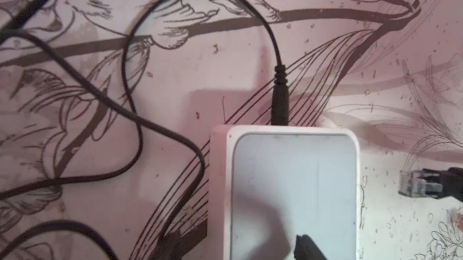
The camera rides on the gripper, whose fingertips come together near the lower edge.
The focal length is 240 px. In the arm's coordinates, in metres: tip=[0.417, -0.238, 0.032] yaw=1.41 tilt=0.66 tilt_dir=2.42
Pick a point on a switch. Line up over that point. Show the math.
Switch: pixel (291, 192)
Where the gripper would land: (235, 250)
Error right in the picture: about 0.024 m
Error up in the picture: about 0.020 m
Picture right, in the arm's axes = (cos(yaw), sin(yaw)) = (cos(1.41), sin(1.41)) = (0.160, 0.987)
Picture up, in the arm's axes = (-sin(yaw), cos(yaw)) = (-0.987, 0.160)
Move = error right * picture right + error up * picture up = 0.024 * (0.160, 0.987) + 0.020 * (-0.987, 0.160) = (-0.016, 0.027) m
New position = tip + move = (0.417, -0.238) + (-0.016, 0.027) = (0.401, -0.211) m
Length of the move = sqrt((-0.016)^2 + 0.027^2) = 0.031 m
Lined up already (within 0.02 m)? 0.031 >= 0.02, so no
